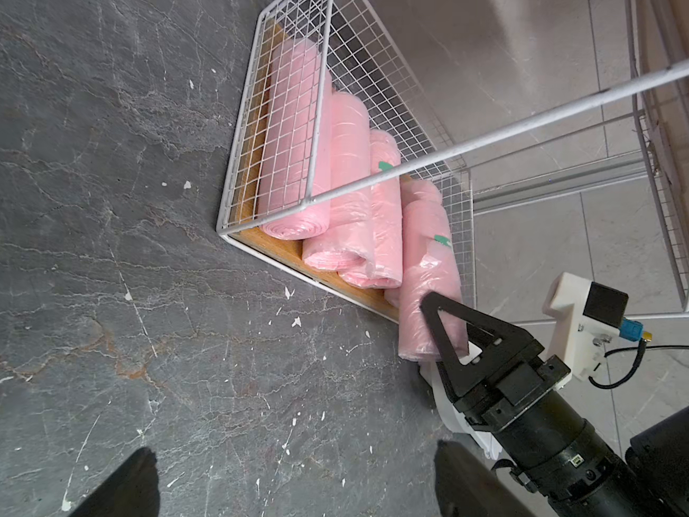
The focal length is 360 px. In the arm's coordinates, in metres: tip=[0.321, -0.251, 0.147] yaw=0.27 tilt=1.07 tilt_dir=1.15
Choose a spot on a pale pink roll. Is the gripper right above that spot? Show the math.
Pale pink roll: at (295, 65)
Where the gripper would land: (100, 426)
Gap right in the picture ≈ 0.079 m
Gap up in the picture ≈ 0.227 m
Picture right, in the arm's axes = (cos(yaw), sin(yaw)) = (cos(0.27), sin(0.27)) = (0.964, 0.267)
Picture up, in the arm's axes = (-sin(yaw), cos(yaw)) = (-0.267, 0.964)
Move = gap right · picture right + gap up · picture up = 0.079 · (0.964, 0.267) + 0.227 · (-0.267, 0.964) = (0.016, 0.240) m
New position = tip + move = (0.321, -0.251) + (0.016, 0.240) = (0.337, -0.011) m
Distance to move = √(0.016² + 0.240²) = 0.241 m
Lined up (within 0.02 m)? 0.241 ≥ 0.02, so no
